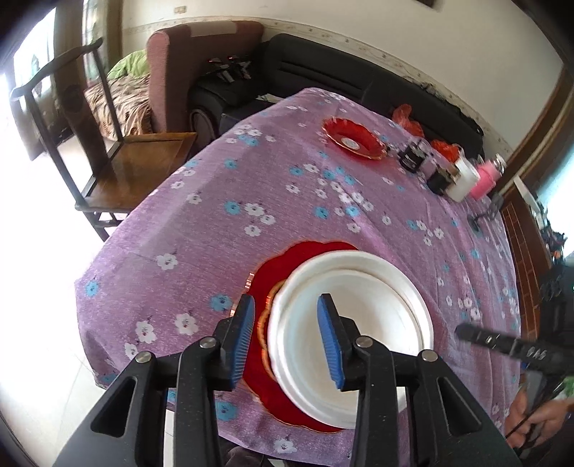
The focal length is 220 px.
pixel (328, 319) observed depth (millimetres) ... 95
distant one of the purple flowered cloth @ (251, 172), the wooden chair @ (118, 169) ... wooden chair
distance between pixel (360, 163) and pixel (182, 338) (millimetres) ... 441
straight-line distance the white cup @ (465, 180) to the purple flowered cloth @ (251, 172) (millimetres) ... 537
proximity winner pixel (144, 210) vs pixel (322, 281) ... pixel (322, 281)
